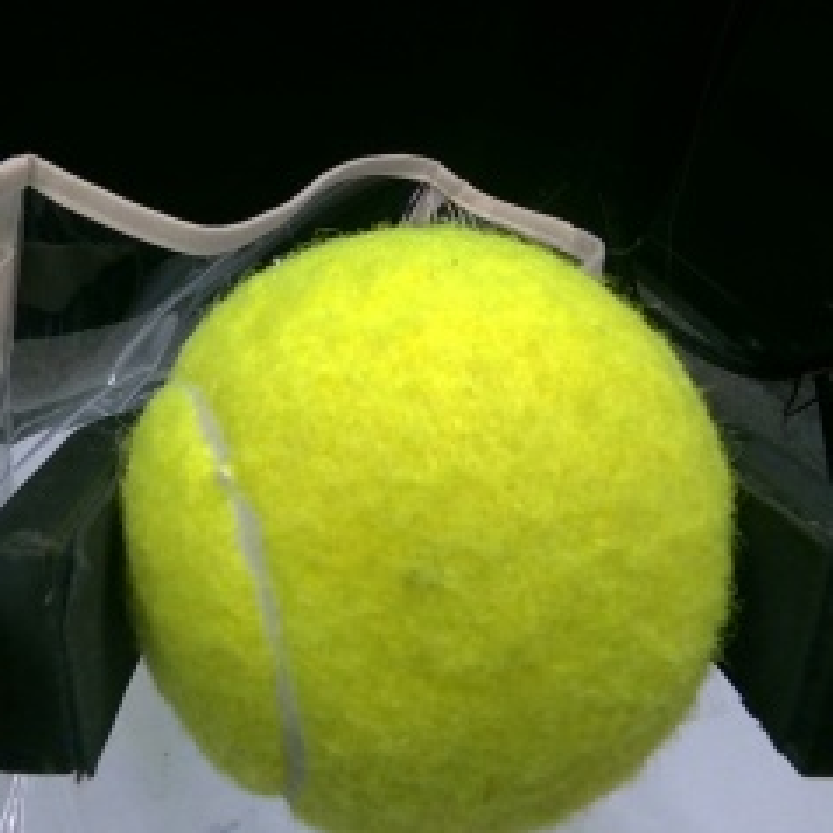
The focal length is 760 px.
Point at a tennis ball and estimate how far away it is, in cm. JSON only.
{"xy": [425, 488], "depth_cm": 6.2}
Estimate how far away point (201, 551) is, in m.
0.07
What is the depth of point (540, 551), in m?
0.06
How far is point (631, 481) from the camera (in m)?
0.07
